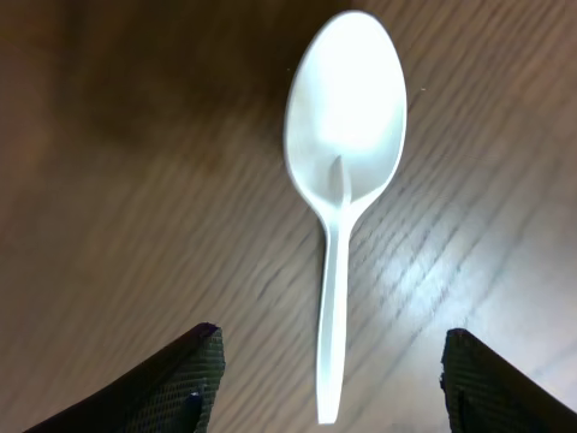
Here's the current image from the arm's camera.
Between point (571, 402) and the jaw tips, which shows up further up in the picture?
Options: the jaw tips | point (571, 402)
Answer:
the jaw tips
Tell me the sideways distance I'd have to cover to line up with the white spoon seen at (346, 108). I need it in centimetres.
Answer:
0.5 cm to the right.
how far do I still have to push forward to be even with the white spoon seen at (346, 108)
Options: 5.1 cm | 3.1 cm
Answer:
5.1 cm
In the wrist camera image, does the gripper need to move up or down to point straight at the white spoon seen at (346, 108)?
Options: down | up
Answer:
up
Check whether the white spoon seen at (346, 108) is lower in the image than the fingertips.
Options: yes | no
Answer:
no
